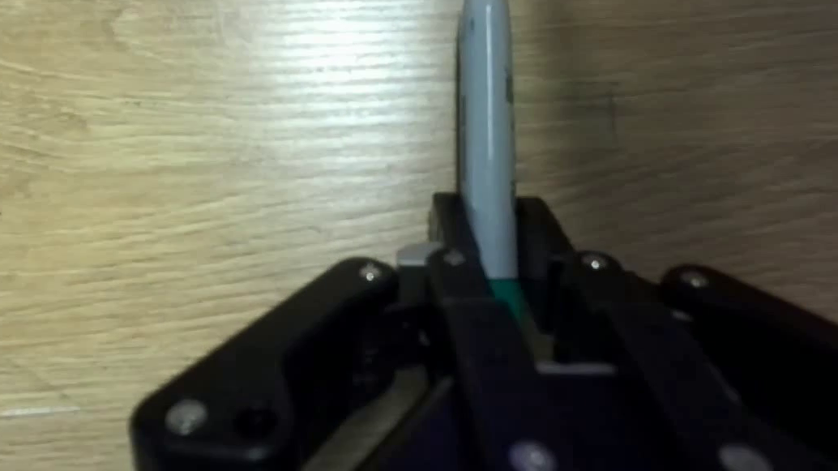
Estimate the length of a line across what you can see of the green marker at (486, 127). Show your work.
Actual size ≈ 1.5 cm
Edge pixels: (457, 128), (513, 127)
Size in pixels = √((513 - 457)² + (128 - 127)²) = 56 px
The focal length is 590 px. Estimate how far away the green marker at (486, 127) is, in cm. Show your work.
Depth = focal length × actual size / size in pixels = 590 × 1.5 / 56 = 15.8 cm
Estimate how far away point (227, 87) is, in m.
0.18
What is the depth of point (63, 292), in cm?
16.7
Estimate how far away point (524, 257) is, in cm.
15.6
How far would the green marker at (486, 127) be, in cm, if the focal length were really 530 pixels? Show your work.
Depth = focal length × actual size / size in pixels = 530 × 1.5 / 56 = 14.2 cm
